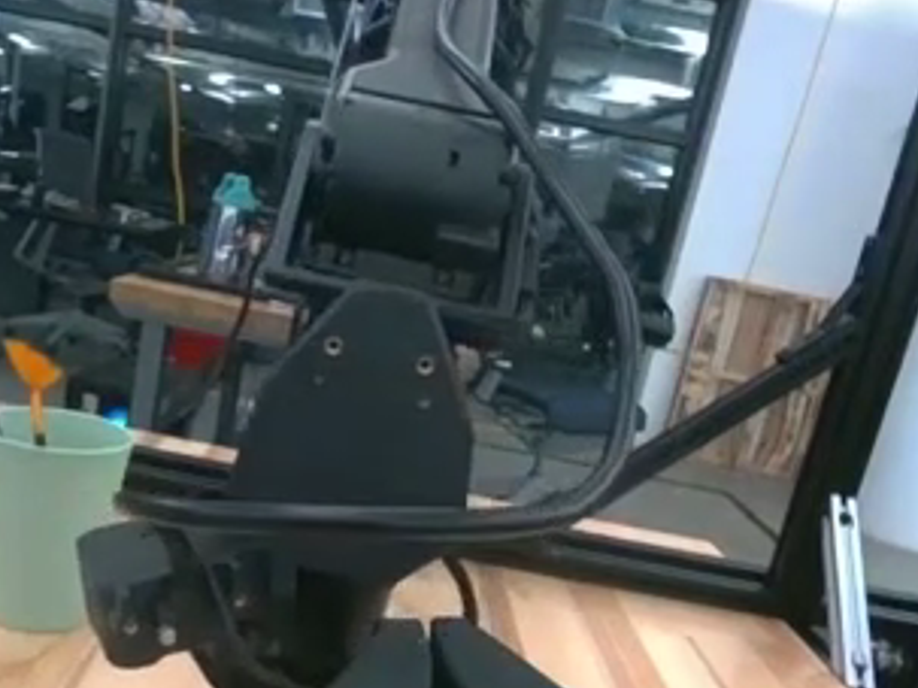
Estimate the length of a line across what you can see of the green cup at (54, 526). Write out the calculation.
Physical size ≈ 12.3 cm
Edges: (54, 410), (54, 631)
Size in pixels = 631 − 410 = 221 px
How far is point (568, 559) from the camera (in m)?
0.769
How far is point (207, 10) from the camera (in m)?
4.057
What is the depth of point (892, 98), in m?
4.177
